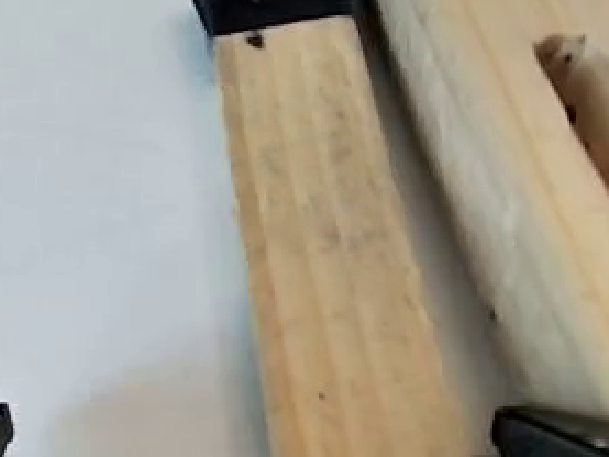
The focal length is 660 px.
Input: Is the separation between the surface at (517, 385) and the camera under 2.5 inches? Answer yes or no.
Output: No.
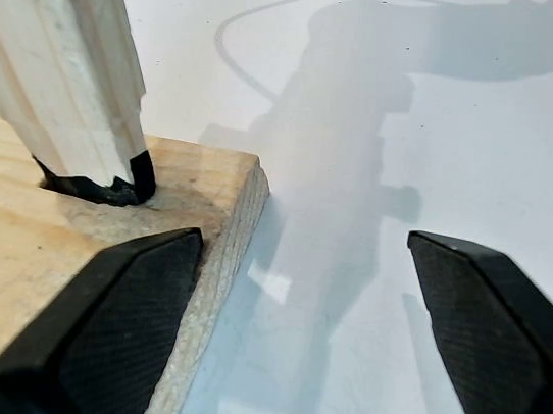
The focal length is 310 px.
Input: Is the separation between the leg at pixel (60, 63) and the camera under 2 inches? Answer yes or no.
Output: No.
